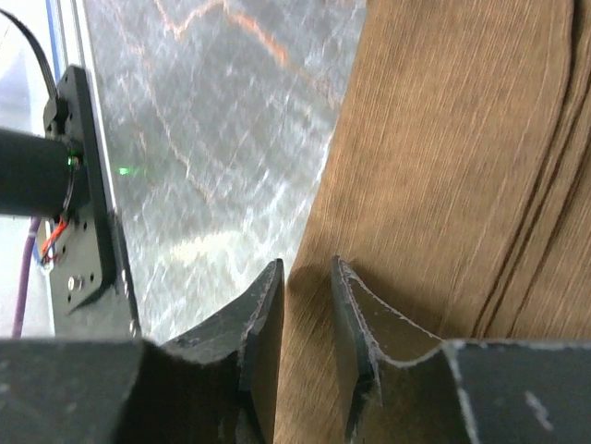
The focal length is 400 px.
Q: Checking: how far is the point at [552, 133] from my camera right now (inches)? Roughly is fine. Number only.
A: 4
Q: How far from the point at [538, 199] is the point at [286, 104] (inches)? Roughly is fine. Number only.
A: 5
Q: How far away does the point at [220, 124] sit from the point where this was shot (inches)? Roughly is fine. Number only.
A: 8
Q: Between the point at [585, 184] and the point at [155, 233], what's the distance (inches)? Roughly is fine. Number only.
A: 9
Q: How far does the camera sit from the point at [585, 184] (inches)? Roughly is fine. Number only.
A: 4
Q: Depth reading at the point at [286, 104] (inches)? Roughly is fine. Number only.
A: 7
